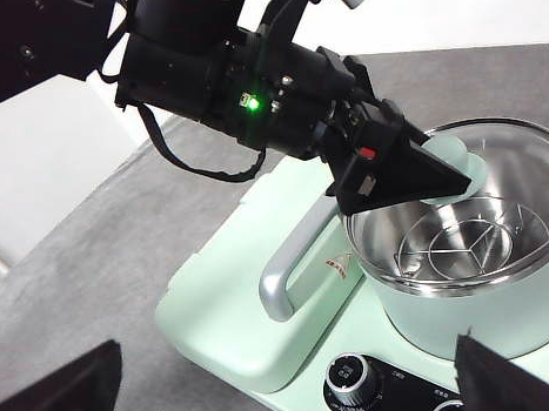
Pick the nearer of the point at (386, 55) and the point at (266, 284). the point at (266, 284)
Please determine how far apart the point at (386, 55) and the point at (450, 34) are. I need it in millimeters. around 111 millimeters
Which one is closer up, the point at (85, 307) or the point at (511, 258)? the point at (511, 258)
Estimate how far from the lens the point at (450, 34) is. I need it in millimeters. around 777 millimeters
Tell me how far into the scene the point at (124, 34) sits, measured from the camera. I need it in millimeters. around 298 millimeters
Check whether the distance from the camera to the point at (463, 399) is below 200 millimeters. yes
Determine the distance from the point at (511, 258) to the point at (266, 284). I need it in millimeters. around 181 millimeters
